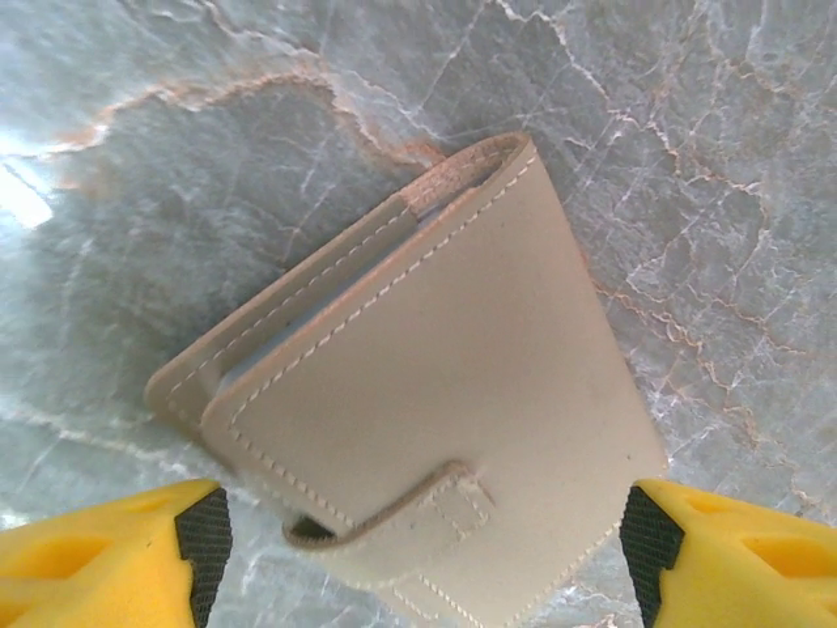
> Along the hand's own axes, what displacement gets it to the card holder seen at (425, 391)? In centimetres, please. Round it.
0 cm left, then 2 cm up, then 1 cm forward.
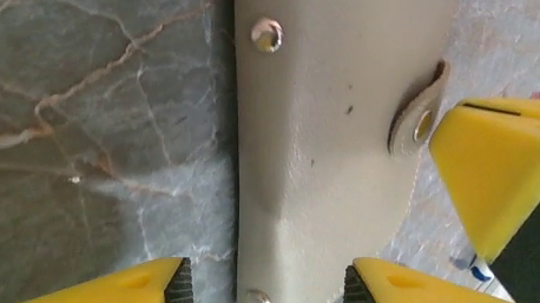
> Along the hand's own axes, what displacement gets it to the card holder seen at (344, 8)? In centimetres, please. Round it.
1 cm right, then 5 cm up, then 2 cm forward.
